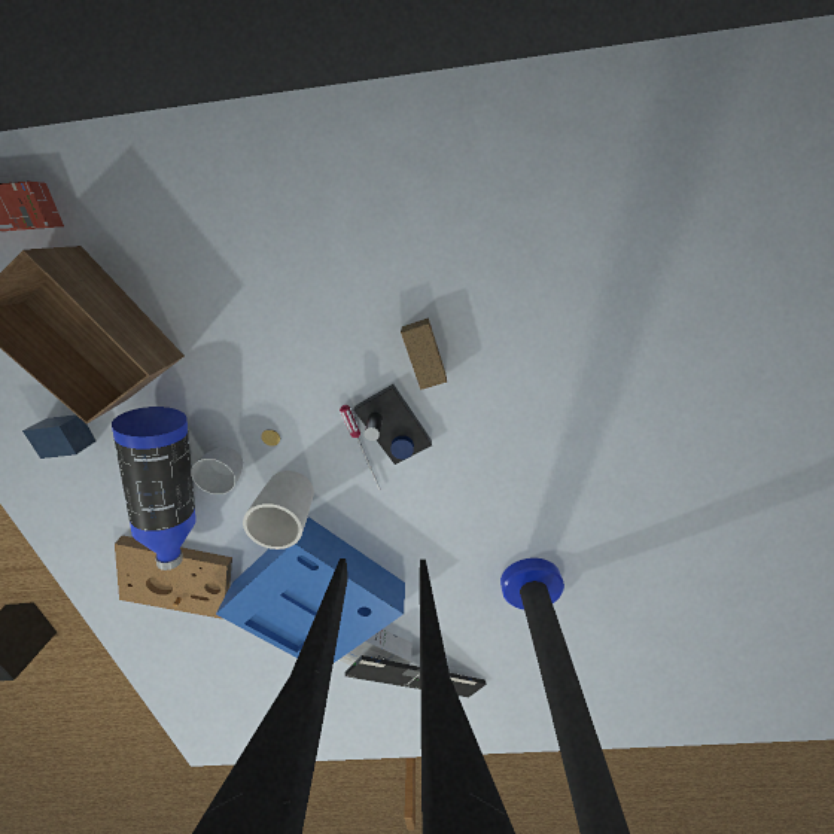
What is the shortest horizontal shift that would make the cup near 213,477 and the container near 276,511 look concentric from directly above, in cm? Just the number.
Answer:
8.8
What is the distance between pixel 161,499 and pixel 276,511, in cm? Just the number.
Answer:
12.9
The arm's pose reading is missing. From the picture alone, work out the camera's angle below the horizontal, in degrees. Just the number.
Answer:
64
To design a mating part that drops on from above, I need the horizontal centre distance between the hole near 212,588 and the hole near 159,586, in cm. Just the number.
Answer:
7.8
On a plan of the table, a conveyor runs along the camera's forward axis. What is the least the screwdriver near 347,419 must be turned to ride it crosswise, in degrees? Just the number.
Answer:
73
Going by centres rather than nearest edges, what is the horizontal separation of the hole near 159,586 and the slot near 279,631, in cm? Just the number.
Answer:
18.9
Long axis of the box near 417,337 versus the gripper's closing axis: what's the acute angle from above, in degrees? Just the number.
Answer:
71
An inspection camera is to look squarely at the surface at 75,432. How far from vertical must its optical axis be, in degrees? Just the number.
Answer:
90
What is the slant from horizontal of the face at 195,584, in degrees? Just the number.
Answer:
0
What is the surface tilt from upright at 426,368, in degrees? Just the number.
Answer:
90
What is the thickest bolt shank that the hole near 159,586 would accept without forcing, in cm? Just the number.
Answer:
3.9
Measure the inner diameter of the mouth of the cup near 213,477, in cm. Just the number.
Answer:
5.0
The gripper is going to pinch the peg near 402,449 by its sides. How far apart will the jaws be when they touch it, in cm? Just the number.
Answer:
2.7
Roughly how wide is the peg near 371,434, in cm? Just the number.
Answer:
1.6
